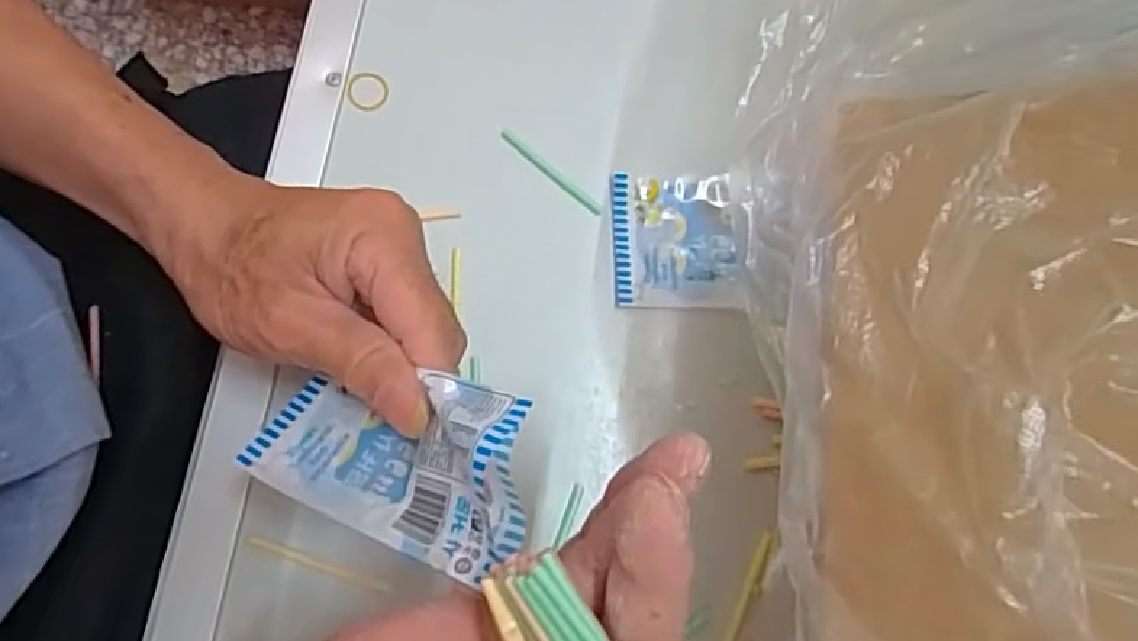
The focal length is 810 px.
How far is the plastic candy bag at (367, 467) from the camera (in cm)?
26.5
